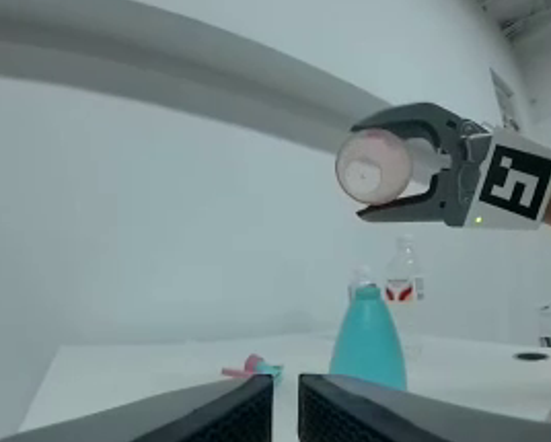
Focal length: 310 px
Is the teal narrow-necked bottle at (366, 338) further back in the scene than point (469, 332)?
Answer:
No
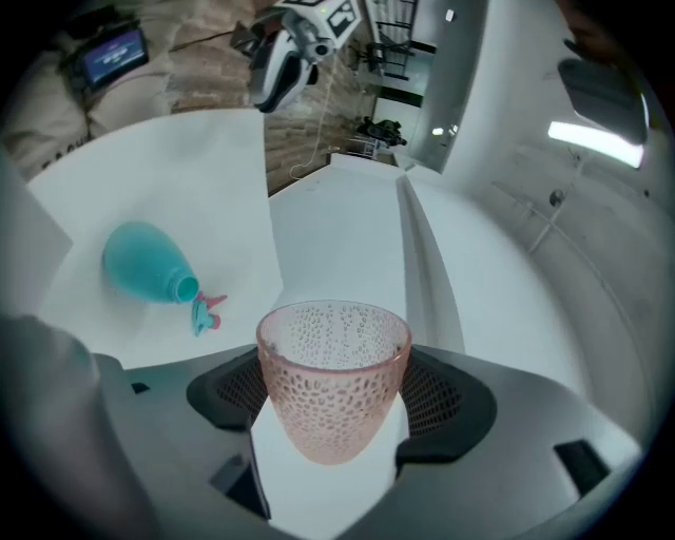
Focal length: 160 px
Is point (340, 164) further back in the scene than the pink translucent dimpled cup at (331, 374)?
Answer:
Yes
